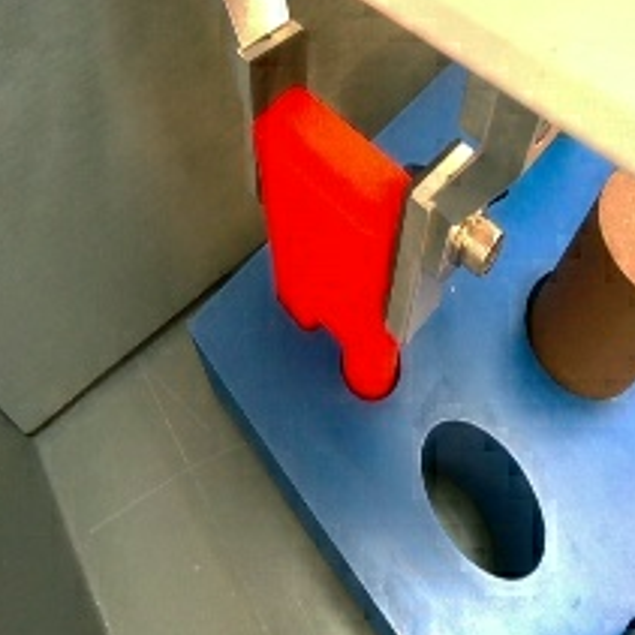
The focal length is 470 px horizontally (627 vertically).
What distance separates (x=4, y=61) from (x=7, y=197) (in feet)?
0.13

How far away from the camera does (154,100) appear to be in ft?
0.70

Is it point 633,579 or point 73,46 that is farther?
point 73,46

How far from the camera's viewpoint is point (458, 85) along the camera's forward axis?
0.23m

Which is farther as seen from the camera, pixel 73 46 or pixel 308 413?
pixel 73 46

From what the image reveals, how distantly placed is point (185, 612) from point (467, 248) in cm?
15.9

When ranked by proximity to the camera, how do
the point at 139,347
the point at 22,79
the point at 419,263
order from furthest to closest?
the point at 139,347, the point at 22,79, the point at 419,263

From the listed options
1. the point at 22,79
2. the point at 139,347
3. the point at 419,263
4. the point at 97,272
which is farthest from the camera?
the point at 139,347

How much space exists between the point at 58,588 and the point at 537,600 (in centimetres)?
17.4

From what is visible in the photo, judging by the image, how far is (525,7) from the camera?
0.205ft

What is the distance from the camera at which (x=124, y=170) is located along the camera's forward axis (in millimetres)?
213

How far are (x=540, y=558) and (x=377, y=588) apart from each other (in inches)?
2.08

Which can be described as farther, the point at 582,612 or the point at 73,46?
the point at 73,46

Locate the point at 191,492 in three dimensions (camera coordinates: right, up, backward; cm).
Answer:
(-5.7, -5.9, -20.8)

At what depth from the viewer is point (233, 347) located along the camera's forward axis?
17.8 cm

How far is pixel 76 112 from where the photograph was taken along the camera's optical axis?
0.20 m

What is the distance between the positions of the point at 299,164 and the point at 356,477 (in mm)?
80

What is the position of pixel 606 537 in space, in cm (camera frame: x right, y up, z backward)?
(9.2, -5.3, -15.0)

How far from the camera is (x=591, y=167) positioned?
20.9cm

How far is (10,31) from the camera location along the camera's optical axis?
18.6 centimetres

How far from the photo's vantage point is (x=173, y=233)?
22.7 centimetres

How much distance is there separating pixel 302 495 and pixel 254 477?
5.9 centimetres

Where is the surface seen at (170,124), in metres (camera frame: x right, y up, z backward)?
(-0.069, 0.067, -0.219)
